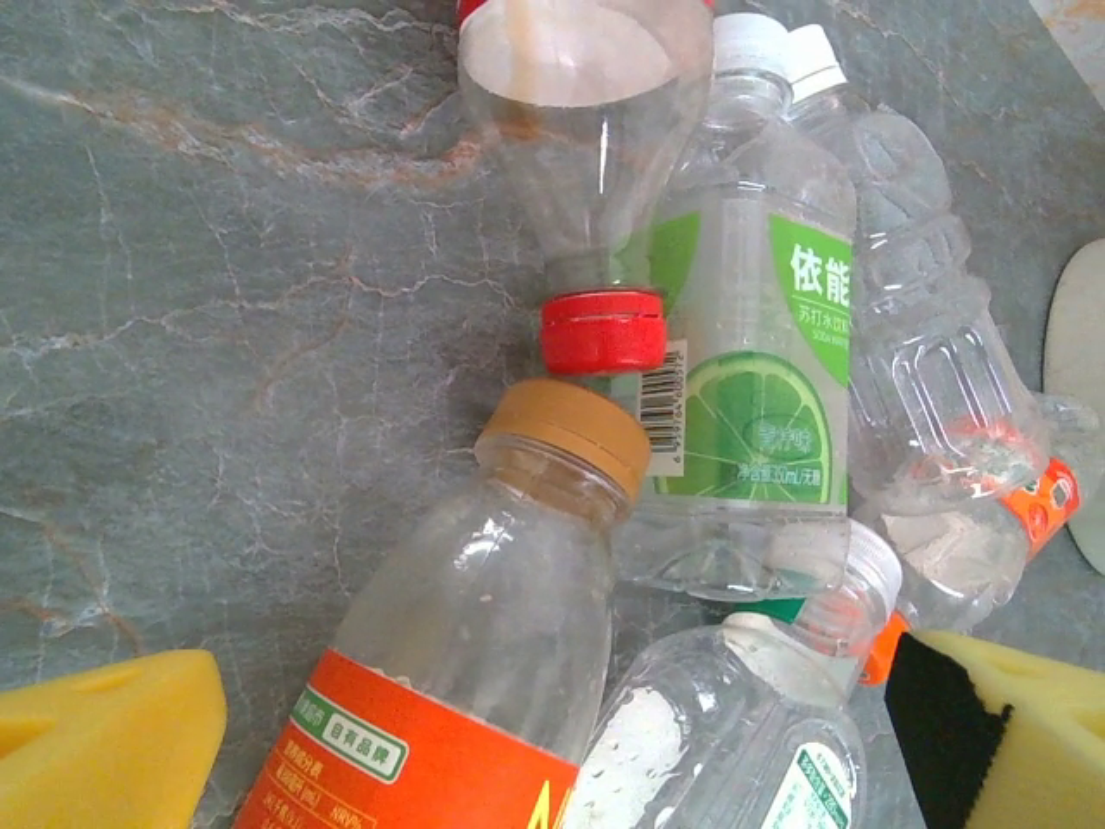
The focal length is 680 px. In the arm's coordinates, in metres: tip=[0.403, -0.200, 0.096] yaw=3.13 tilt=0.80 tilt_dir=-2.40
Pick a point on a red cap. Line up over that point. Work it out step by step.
Red cap: pixel (596, 332)
Where the gripper would land: (430, 617)
Offset right in the image ≈ 0.041 m
Offset up in the image ≈ 0.057 m
Image right, in the arm's axes = (cos(yaw), sin(yaw)) = (cos(3.13), sin(3.13)) = (-1.000, 0.012)
Image up, in the arm's axes = (-sin(yaw), cos(yaw)) = (-0.012, -1.000)
Move = offset right * image right + offset up * image up = 0.041 * (-1.000, 0.012) + 0.057 * (-0.012, -1.000) = (-0.042, -0.057) m
Target = tip + move = (0.403, -0.200) + (-0.042, -0.057) = (0.361, -0.257) m
Length of the move = sqrt((-0.042)^2 + (-0.057)^2) = 0.071 m
Lined up before the move (within 0.02 m)? 0.071 >= 0.02, so no
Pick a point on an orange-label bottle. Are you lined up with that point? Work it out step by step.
Orange-label bottle: pixel (370, 755)
Where the gripper would land: (430, 617)
Offset right in the image ≈ -0.015 m
Offset up in the image ≈ -0.019 m
Image right, in the arm's axes = (cos(yaw), sin(yaw)) = (cos(3.13), sin(3.13)) = (-1.000, 0.012)
Image up, in the arm's axes = (-sin(yaw), cos(yaw)) = (-0.012, -1.000)
Move = offset right * image right + offset up * image up = -0.015 * (-1.000, 0.012) + (-0.019) * (-0.012, -1.000) = (0.015, 0.019) m
Target = tip + move = (0.403, -0.200) + (0.015, 0.019) = (0.418, -0.181) m
Length of the move = sqrt(0.015^2 + 0.019^2) = 0.024 m
Lined up (within 0.02 m)? 0.024 >= 0.02, so no
